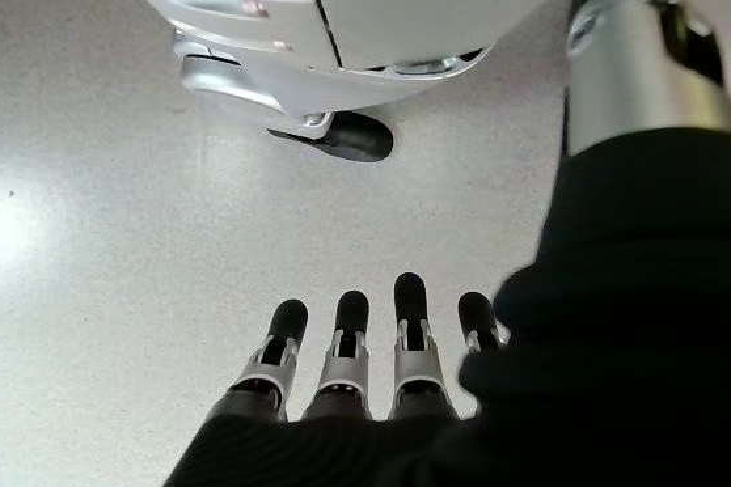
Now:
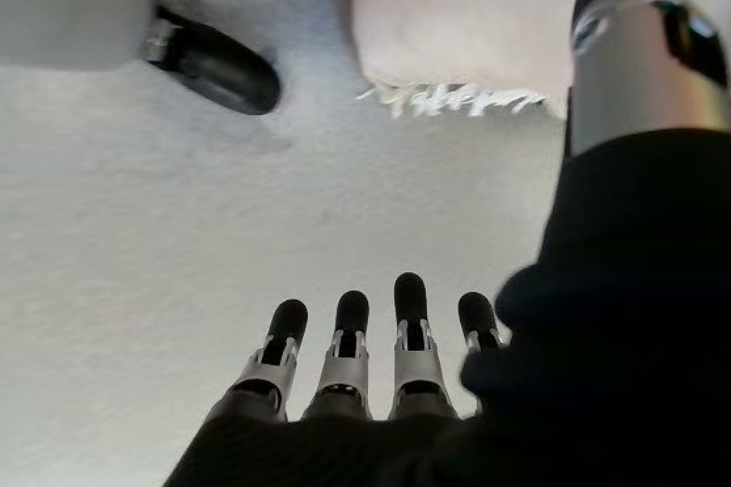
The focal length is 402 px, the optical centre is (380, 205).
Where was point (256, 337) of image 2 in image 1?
hidden
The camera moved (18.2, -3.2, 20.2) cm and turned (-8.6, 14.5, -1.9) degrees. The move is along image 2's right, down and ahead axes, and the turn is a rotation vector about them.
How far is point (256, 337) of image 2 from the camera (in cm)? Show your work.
Match in image 1: hidden, so can't triangulate
Depth by eye: about 51.6 cm
